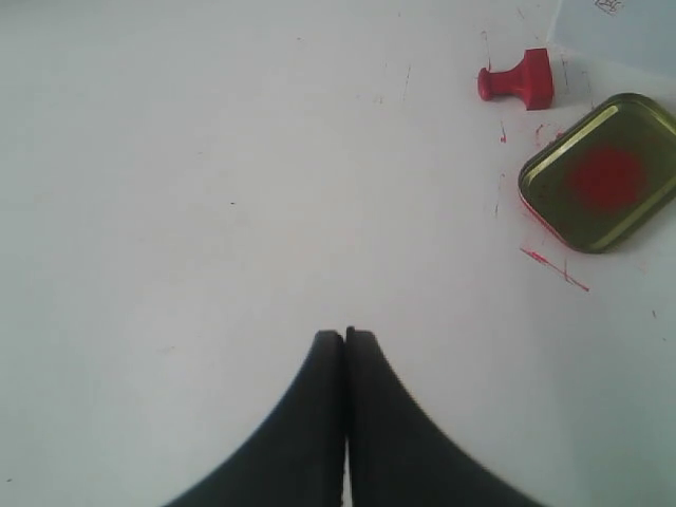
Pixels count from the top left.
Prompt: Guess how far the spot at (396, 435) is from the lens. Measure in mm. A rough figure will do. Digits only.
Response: 75

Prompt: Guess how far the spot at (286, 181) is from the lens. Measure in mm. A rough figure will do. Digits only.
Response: 393

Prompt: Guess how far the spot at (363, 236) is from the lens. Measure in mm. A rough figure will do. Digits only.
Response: 375

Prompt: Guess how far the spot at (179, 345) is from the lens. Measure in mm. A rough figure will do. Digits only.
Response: 350

